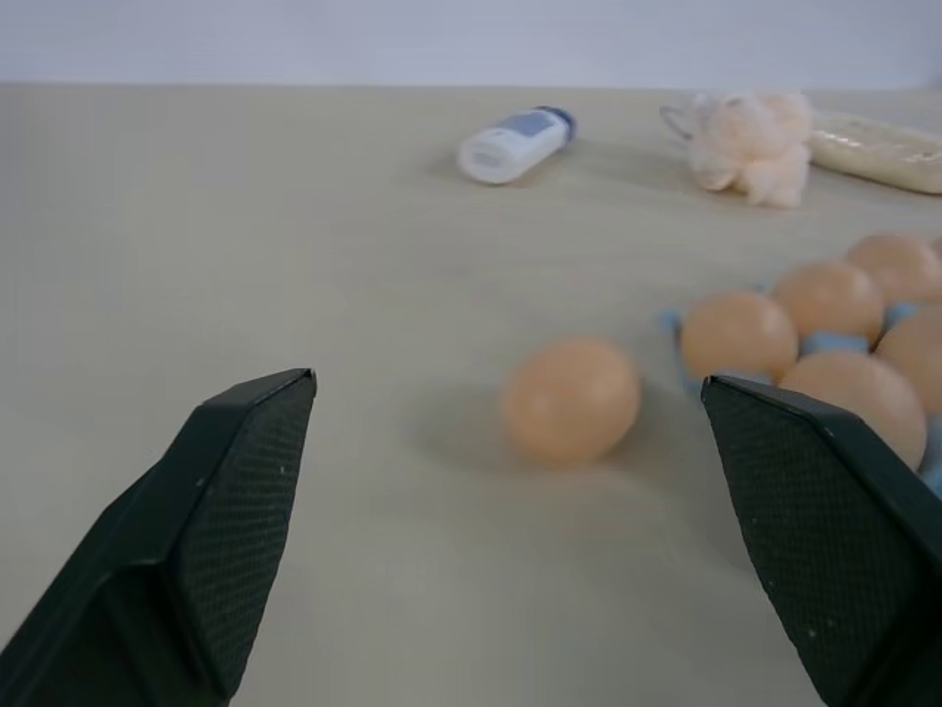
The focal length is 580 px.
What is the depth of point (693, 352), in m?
0.204
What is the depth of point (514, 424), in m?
0.180
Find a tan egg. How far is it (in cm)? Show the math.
Position in the image: (570, 404)
Edge pixels: (546, 349), (599, 455)
Apparent span = sqrt((599 - 546)^2 + (455 - 349)^2) = 119 px
Physical span ≈ 3.7 cm
Distance = focal length * physical span / apparent span = 580 * 3.7 / 119 = 18.0 cm
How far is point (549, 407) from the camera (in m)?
0.177
